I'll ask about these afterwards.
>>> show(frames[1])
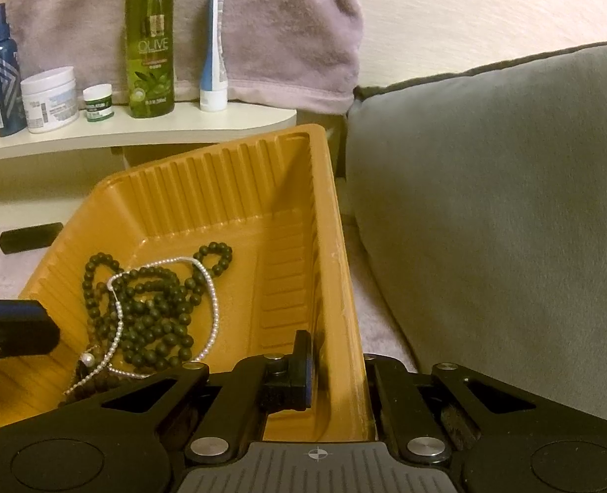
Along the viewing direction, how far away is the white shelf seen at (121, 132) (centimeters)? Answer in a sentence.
I'd estimate 29.8 centimeters.
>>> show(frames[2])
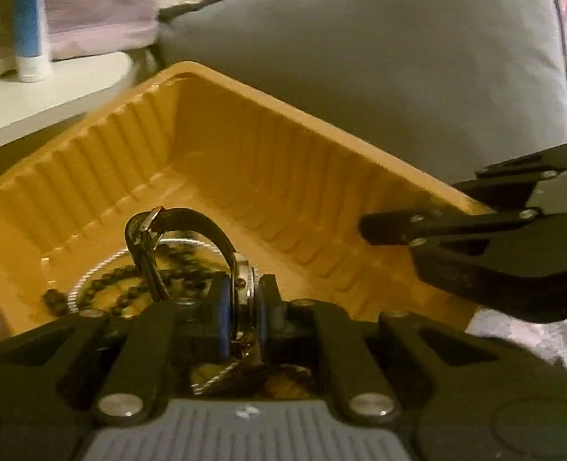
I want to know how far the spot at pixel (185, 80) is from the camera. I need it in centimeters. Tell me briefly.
Depth: 30.0 centimeters.
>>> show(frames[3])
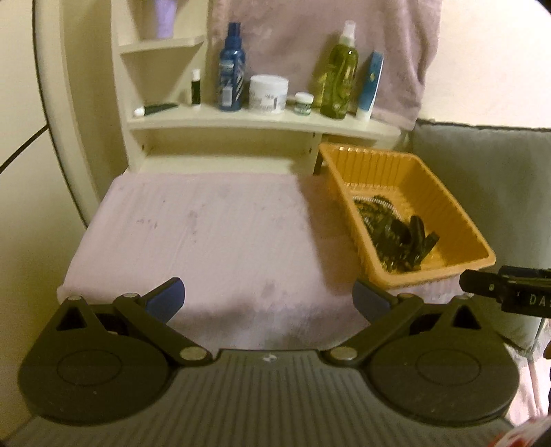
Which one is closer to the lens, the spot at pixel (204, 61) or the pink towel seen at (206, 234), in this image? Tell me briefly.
The pink towel seen at (206, 234), I think.
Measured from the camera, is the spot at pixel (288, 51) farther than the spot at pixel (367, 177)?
no
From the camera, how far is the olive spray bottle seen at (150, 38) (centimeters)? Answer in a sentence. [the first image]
Its depth is about 28.0 centimeters.
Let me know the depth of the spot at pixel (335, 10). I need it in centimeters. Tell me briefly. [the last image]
Somewhere near 31.5 centimeters.
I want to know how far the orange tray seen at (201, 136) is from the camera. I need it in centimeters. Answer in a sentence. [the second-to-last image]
The depth is 31.8 centimeters.
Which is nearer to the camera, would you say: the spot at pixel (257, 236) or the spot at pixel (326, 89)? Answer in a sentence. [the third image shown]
The spot at pixel (257, 236) is closer.
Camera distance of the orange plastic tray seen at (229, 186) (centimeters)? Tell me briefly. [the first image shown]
Roughly 30.4 centimeters.
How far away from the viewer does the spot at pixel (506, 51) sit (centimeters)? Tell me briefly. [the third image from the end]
38.2 centimeters.
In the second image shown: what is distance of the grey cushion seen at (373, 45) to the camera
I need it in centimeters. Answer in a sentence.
Its depth is about 30.0 centimeters.
